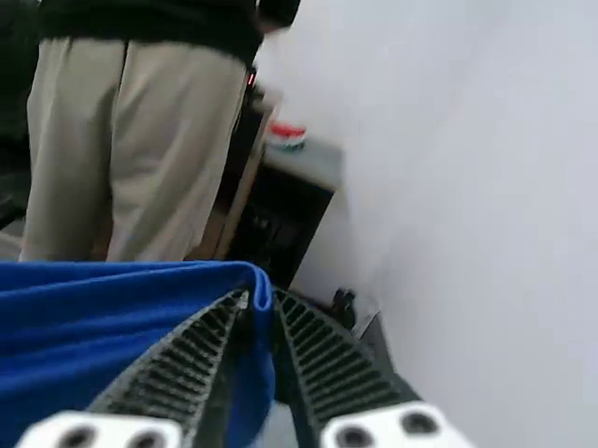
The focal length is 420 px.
distance camera point (302, 340)
(Unit: cm) Format: JSON

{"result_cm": 10.2}

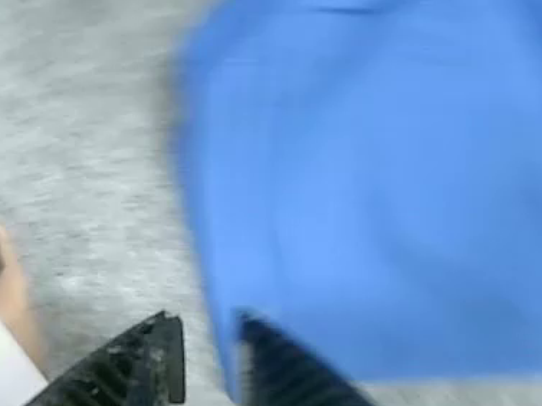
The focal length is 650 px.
distance camera the blue hem at (227, 356)
(Unit: cm) Format: JSON

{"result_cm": 18.6}

